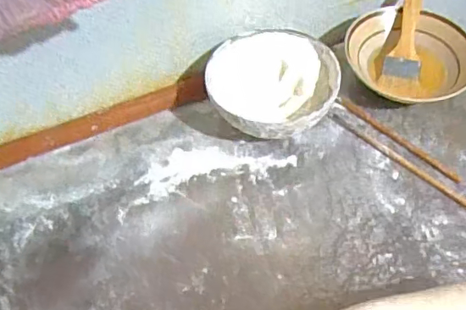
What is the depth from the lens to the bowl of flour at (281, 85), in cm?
58.9
